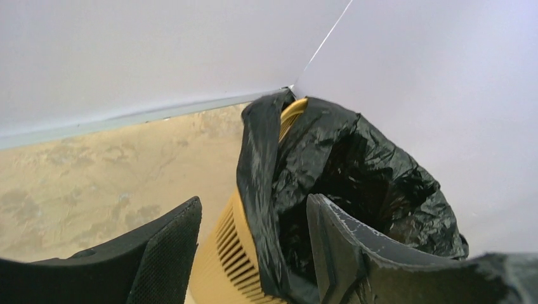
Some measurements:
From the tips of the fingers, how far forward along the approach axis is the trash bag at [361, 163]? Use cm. 15.0
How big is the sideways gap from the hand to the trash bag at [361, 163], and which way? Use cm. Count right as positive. 12.5
